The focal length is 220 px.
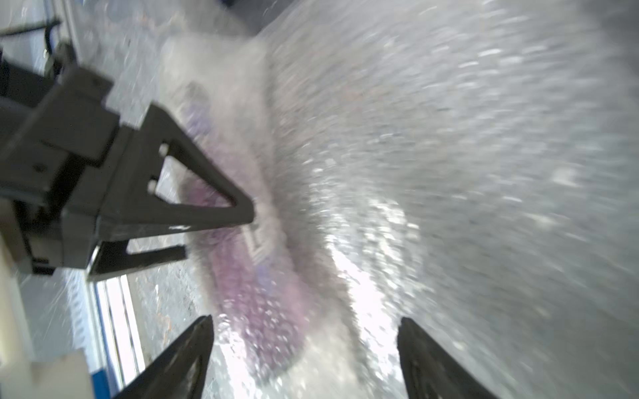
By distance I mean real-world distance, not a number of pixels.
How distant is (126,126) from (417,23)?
0.193 metres

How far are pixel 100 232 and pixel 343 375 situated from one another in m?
0.168

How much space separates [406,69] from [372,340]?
17.9 cm

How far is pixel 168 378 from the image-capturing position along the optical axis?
62 millimetres

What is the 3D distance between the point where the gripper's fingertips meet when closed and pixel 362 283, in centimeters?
7.5

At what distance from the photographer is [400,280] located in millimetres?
151

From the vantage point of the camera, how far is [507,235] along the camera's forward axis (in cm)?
13.0

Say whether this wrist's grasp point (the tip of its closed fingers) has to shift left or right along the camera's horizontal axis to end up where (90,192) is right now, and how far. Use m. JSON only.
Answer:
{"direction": "left", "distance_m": 0.094}

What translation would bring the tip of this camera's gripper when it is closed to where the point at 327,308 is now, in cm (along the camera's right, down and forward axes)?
(1.3, 2.6, 7.4)

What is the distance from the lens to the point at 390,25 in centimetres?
16.3

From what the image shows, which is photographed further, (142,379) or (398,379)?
(398,379)

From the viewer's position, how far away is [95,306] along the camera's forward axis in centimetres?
29.0

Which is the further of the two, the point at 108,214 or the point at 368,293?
the point at 368,293

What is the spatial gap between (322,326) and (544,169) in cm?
16.6

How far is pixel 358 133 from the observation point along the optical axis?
0.168m

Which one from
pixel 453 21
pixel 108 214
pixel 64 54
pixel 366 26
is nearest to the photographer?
pixel 108 214

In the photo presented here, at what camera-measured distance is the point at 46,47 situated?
0.368 metres

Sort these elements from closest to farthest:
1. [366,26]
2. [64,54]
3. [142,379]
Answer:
1. [142,379]
2. [366,26]
3. [64,54]

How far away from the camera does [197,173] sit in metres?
0.142

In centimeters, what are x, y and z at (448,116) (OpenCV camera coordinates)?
(9.0, -5.1, 14.5)

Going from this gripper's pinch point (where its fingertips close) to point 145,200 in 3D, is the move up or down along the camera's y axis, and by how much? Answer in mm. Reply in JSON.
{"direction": "up", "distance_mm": 50}

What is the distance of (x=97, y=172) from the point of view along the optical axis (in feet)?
0.328

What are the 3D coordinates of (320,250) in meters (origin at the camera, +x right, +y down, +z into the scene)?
(0.008, 0.037, 0.174)

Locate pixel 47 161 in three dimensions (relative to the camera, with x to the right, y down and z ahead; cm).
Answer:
(-10.2, -1.4, 8.7)

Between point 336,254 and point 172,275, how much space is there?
182 millimetres

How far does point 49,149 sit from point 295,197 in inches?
5.29

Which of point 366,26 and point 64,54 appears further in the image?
point 64,54
